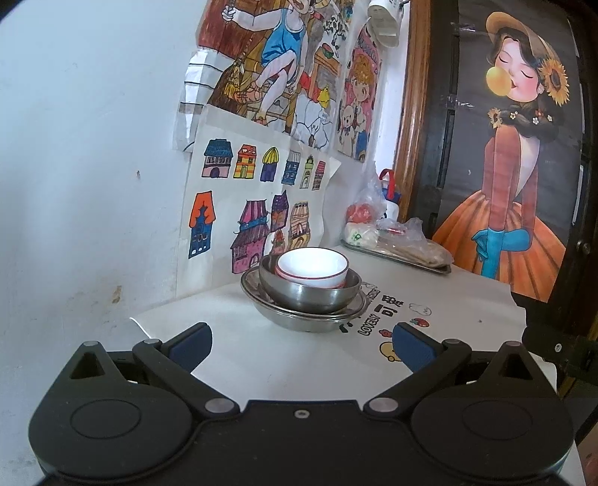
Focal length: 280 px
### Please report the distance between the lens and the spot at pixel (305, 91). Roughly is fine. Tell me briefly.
Maybe 0.43 m.

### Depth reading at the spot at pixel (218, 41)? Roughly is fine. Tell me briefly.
Depth: 0.23 m.

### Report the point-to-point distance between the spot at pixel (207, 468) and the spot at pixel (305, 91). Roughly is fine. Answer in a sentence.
It's about 0.51 m.

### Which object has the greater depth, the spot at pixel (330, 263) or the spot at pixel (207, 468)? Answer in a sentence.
The spot at pixel (330, 263) is further.

